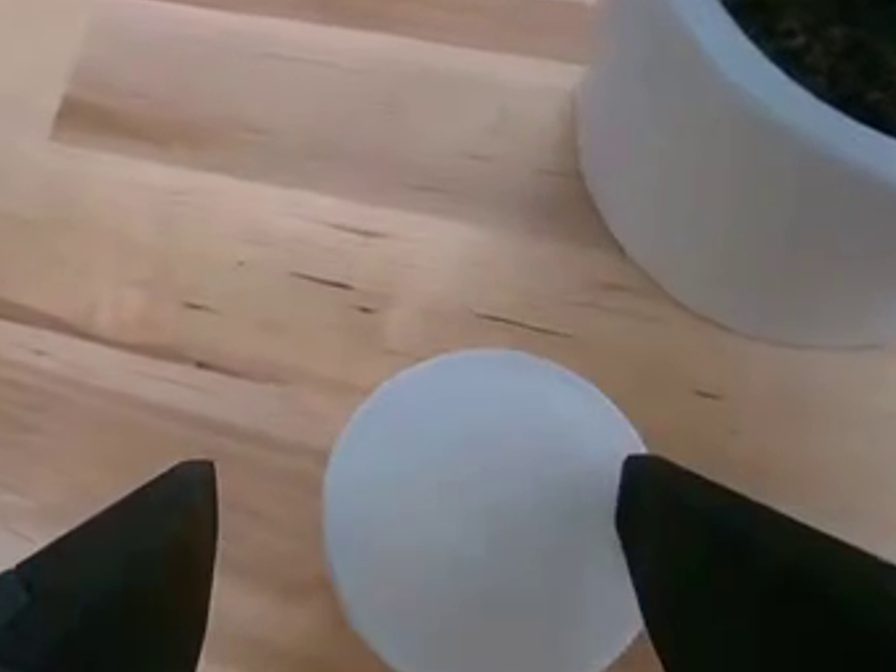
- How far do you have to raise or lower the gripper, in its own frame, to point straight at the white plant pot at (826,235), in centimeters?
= up: 2.6
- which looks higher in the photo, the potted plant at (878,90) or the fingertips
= The potted plant at (878,90)
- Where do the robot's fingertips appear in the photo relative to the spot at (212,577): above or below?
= Above
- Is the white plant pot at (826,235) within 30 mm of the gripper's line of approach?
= No
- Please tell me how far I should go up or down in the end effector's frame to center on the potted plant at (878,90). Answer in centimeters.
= up: 4.8
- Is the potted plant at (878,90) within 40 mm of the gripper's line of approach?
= No
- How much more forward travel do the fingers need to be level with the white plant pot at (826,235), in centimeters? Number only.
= 3.3
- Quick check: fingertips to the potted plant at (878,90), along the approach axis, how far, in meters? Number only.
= 0.031
